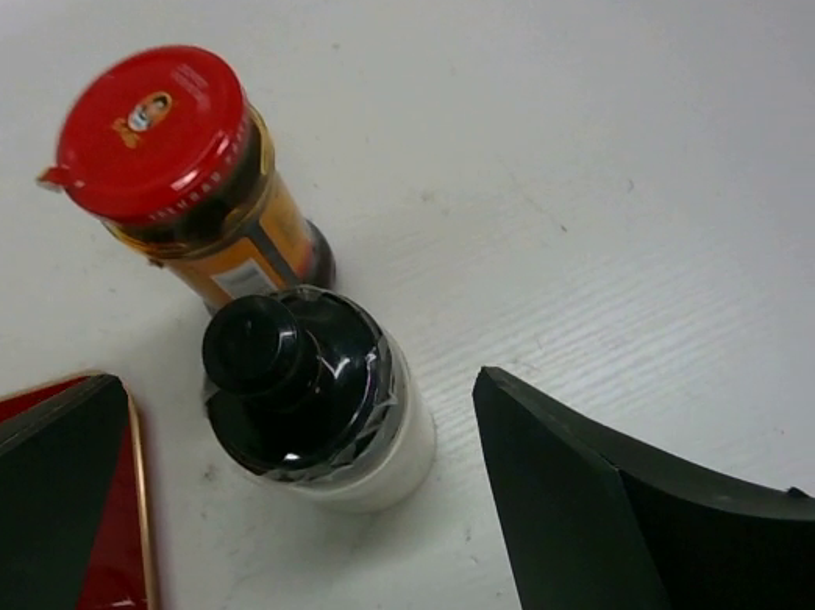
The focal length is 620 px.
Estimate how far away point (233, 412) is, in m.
0.173
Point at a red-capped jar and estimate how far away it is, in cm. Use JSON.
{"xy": [164, 156], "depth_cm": 18.5}
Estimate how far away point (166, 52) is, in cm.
20.3
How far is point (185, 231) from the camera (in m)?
0.198
